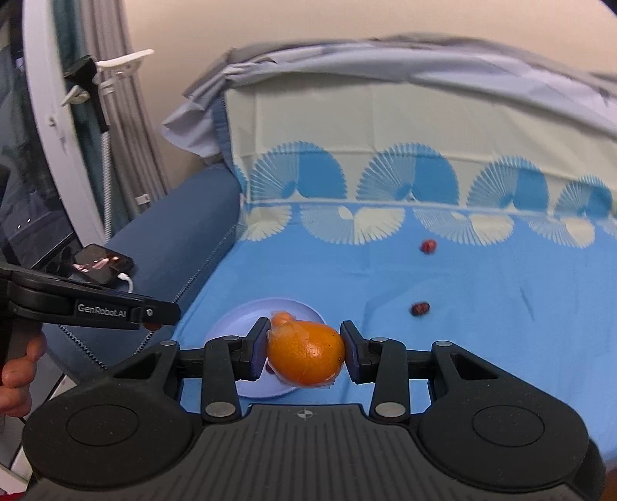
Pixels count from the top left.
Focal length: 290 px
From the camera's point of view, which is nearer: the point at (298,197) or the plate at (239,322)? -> The plate at (239,322) is closer to the camera.
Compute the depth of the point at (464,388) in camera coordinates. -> 6.0 centimeters or so.
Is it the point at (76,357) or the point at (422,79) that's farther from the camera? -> That would be the point at (422,79).
